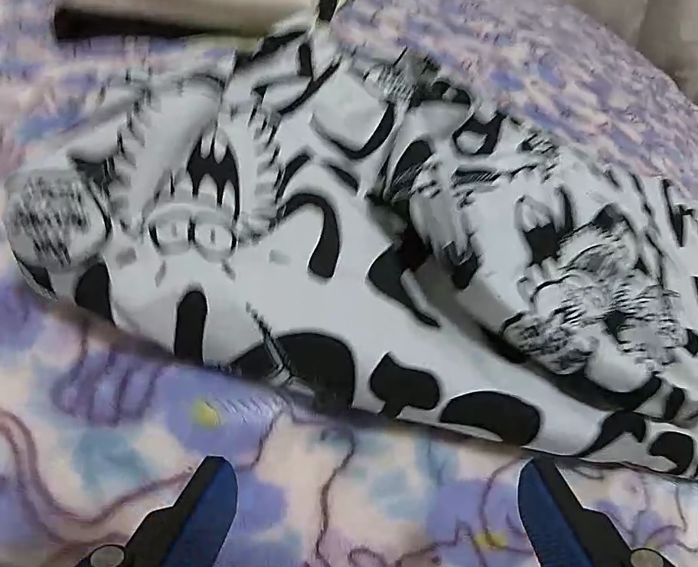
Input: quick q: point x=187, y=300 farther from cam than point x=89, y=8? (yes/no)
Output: no
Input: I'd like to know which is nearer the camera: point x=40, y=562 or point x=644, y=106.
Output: point x=40, y=562
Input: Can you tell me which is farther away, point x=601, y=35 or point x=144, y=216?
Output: That would be point x=601, y=35.
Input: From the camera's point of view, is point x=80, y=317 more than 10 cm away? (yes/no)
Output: yes
